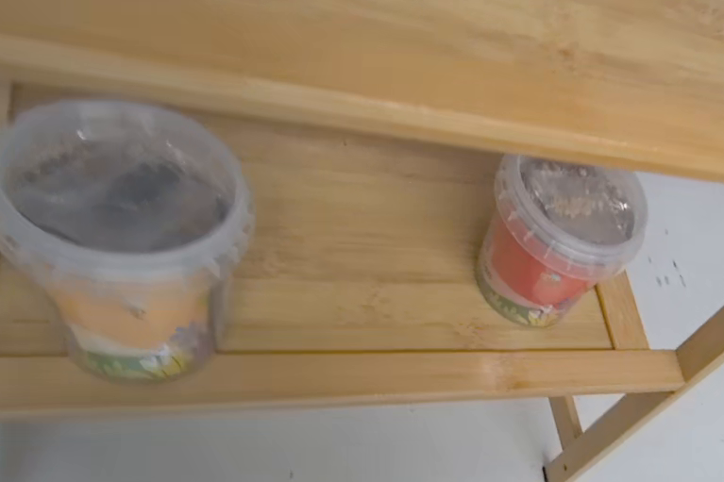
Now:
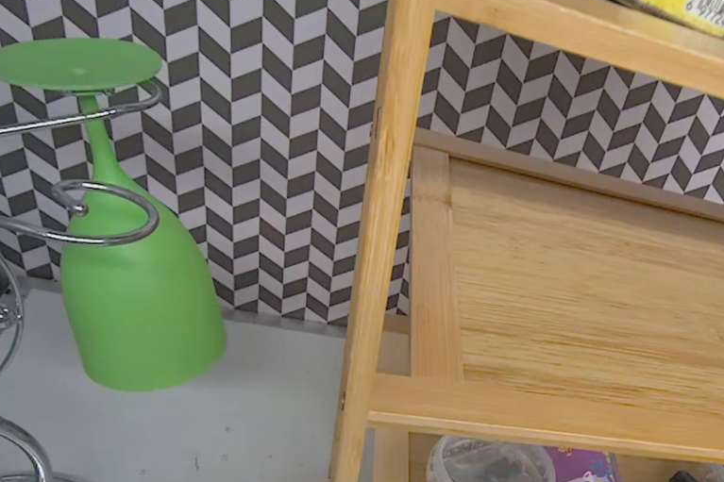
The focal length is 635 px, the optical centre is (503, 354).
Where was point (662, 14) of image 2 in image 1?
out of view
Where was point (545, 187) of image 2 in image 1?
out of view
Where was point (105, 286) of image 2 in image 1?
out of view
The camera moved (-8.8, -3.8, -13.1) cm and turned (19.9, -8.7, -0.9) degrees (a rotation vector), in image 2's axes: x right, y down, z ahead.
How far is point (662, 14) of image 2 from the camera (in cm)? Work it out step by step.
Same point in image 1: out of view, so can't triangulate
Depth ≈ 19.3 cm
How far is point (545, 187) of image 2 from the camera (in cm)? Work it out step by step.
Same point in image 1: out of view, so can't triangulate
Depth ≈ 40.5 cm
